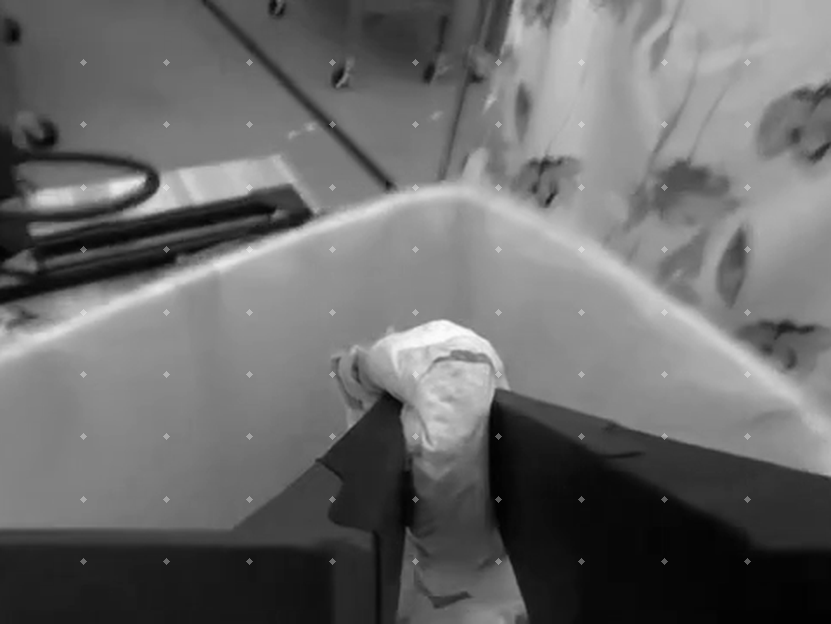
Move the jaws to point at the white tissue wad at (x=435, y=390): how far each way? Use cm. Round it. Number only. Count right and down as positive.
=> 0, -1
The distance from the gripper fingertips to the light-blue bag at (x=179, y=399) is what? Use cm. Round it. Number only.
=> 13
